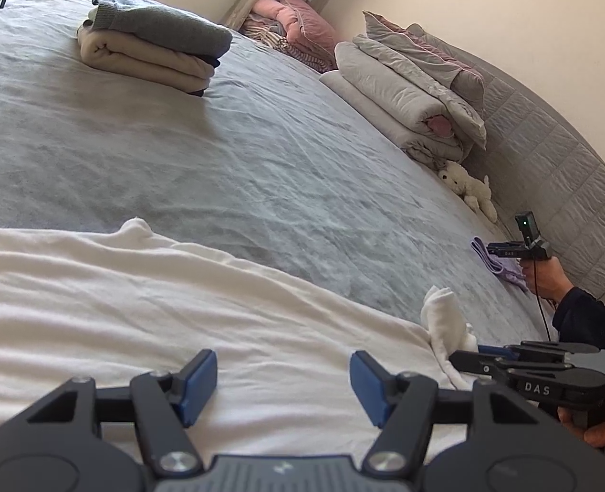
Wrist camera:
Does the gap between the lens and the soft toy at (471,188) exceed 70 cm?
Yep.

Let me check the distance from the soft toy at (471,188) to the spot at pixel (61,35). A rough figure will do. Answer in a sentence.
The estimated distance from the spot at pixel (61,35) to the soft toy at (471,188) is 142 cm.

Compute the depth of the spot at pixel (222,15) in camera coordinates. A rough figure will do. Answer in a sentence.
From the lens, the spot at pixel (222,15) is about 219 cm away.

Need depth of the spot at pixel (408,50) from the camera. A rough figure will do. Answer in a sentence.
Along the camera's viewing axis, the spot at pixel (408,50) is 136 cm out.

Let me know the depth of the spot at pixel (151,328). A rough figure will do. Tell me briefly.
The depth of the spot at pixel (151,328) is 15 cm.

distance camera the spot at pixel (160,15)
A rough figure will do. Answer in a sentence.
From the viewpoint of this photo, the spot at pixel (160,15) is 35 cm away.

